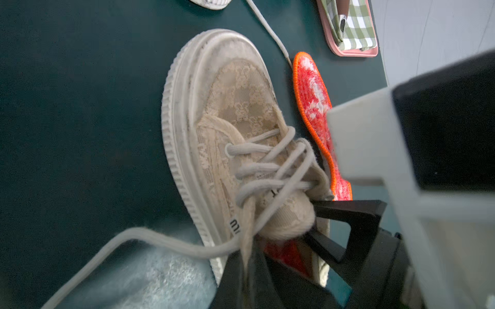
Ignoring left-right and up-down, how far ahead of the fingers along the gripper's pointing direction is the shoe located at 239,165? 0.036 metres
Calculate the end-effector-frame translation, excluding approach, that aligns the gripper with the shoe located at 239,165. 0.004 metres left, then 0.028 metres up
